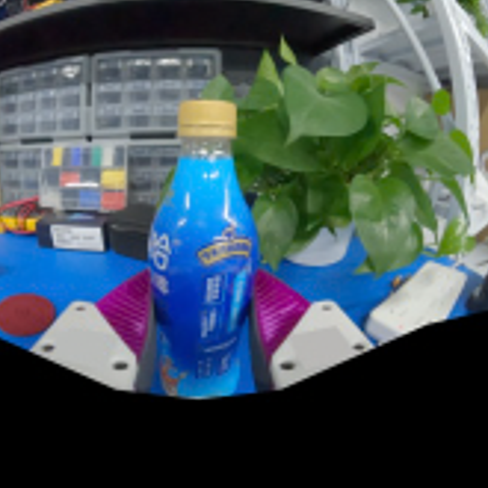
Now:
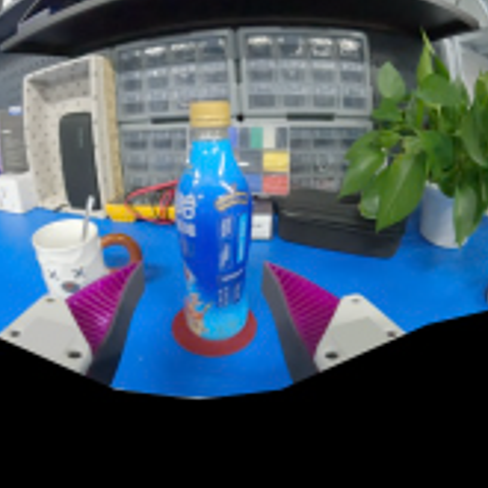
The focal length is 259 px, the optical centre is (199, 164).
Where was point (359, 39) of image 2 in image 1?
[210, 57]
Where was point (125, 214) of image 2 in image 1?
out of view
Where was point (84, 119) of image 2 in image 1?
out of view
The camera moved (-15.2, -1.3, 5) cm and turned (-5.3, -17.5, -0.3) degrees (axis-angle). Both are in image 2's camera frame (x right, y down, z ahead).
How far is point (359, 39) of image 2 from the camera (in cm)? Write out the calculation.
Same point in image 1: (210, 57)
Lens distortion: too large to triangulate
Depth ≈ 40.7 cm
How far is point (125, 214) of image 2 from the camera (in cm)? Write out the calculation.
Same point in image 1: out of view, so can't triangulate
Depth ≈ 50.7 cm
